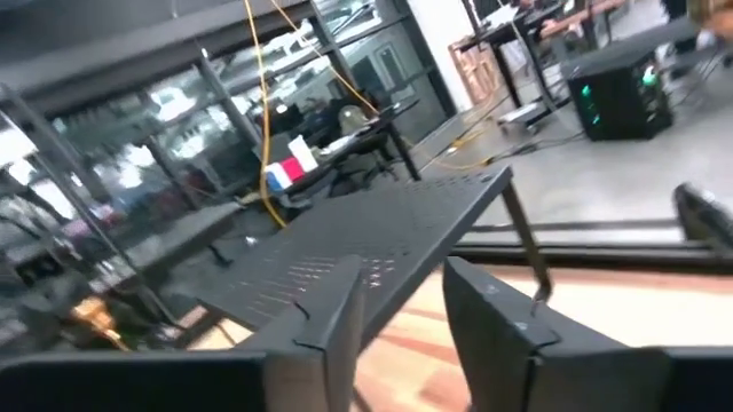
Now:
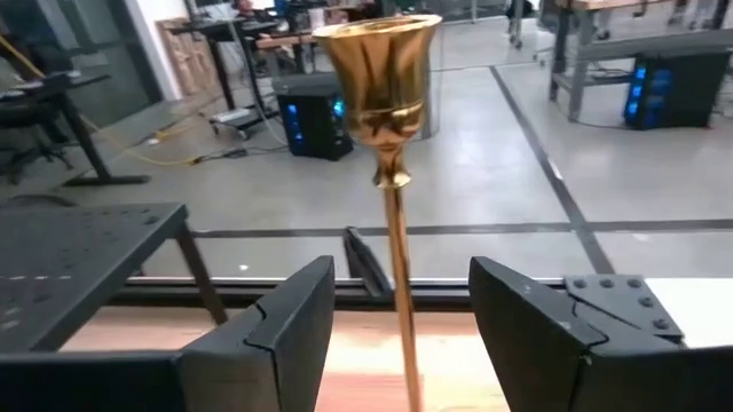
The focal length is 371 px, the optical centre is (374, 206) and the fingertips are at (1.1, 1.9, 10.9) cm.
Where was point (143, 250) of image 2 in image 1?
[482, 202]
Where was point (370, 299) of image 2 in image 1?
[717, 260]
